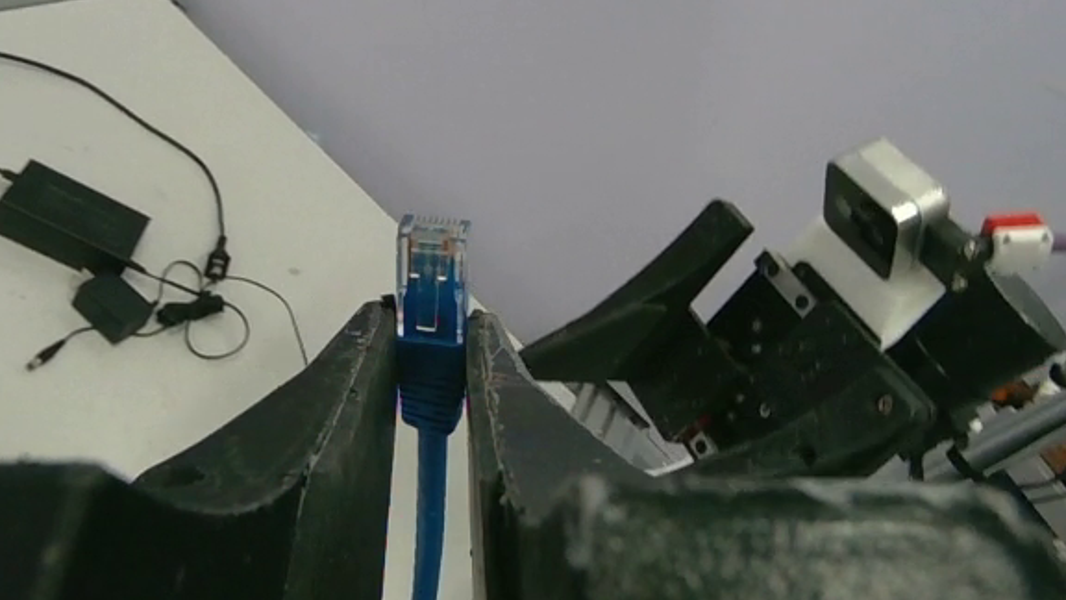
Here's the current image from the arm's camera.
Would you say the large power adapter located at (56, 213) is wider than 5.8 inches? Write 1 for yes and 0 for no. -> 0
